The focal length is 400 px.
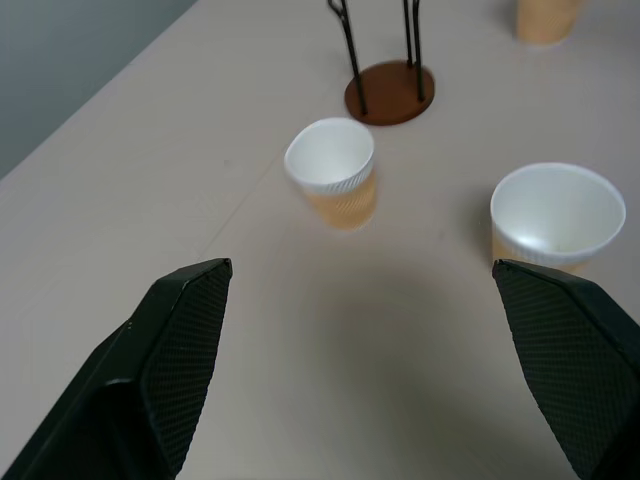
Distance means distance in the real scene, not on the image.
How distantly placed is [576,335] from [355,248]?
0.966ft

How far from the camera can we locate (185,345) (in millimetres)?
72

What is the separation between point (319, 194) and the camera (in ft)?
1.042

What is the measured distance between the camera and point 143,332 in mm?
64

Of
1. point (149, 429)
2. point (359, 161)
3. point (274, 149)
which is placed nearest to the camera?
point (149, 429)

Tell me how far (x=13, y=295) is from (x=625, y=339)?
0.570 m

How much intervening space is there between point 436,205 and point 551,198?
10.6cm

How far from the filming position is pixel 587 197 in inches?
10.06

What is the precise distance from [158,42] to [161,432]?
2.595 ft

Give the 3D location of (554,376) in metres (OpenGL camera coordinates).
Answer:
(0.047, -0.027, -0.078)

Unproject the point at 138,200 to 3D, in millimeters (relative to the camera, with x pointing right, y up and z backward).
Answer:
(-221, 51, -479)

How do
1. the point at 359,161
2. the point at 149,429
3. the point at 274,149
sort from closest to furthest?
the point at 149,429, the point at 359,161, the point at 274,149

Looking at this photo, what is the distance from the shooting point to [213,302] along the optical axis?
3.52 inches

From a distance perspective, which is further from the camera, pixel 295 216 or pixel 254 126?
pixel 254 126

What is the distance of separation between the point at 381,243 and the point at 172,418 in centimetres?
30.6

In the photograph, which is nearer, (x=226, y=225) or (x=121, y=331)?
(x=121, y=331)

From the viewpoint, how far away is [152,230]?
44.5 centimetres

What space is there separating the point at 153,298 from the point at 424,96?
41.8 centimetres

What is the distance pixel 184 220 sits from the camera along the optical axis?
1.444 feet

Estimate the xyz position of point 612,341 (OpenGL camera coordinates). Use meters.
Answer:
(0.047, -0.016, -0.062)

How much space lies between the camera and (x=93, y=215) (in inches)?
19.29

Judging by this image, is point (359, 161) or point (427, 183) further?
point (427, 183)

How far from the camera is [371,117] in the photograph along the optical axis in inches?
17.15
